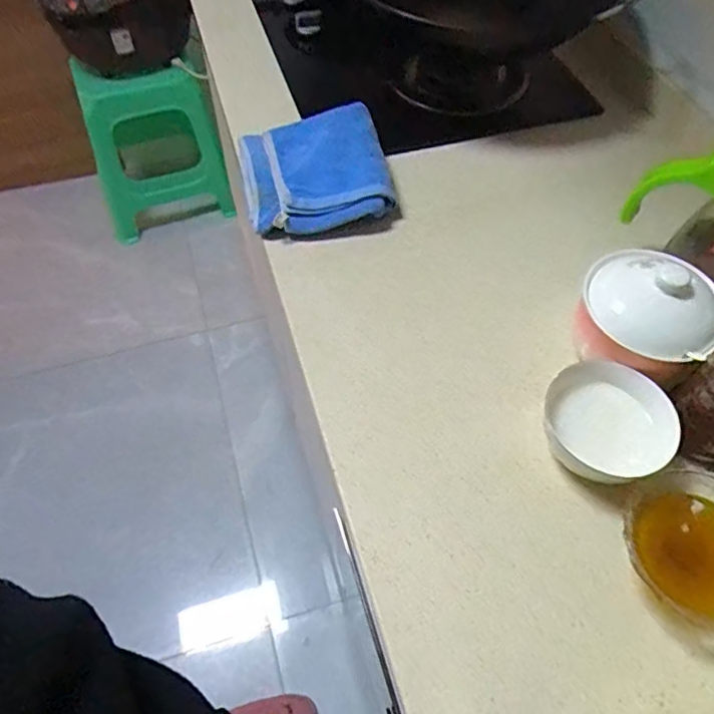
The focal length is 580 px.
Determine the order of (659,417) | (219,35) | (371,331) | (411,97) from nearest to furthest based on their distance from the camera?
1. (659,417)
2. (371,331)
3. (411,97)
4. (219,35)

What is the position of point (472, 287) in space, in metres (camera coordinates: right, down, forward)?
(0.126, -0.076, 0.633)

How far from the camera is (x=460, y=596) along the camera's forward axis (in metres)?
0.466

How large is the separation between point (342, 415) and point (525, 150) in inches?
18.26

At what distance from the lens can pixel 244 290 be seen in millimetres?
1661

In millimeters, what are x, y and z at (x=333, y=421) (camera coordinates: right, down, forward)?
(-22, 60, 542)

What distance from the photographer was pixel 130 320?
4.999 ft

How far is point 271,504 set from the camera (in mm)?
1320

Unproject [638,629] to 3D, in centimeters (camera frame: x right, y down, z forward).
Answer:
(21.8, 21.1, 45.1)

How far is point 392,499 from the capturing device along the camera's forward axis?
1.636 feet

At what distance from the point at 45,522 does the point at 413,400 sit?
1106mm

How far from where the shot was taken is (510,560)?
477mm

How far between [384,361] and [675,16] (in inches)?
23.97

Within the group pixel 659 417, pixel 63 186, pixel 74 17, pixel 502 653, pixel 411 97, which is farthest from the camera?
pixel 63 186

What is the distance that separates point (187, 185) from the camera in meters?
1.638

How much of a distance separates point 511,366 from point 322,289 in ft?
0.706

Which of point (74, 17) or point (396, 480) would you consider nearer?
point (396, 480)

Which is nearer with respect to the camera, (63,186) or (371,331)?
(371,331)

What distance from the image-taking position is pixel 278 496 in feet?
4.360

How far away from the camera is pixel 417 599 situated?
1.525 ft

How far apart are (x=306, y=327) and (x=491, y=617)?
0.324m

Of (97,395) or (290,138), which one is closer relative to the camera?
(290,138)

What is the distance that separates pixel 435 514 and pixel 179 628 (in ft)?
2.990
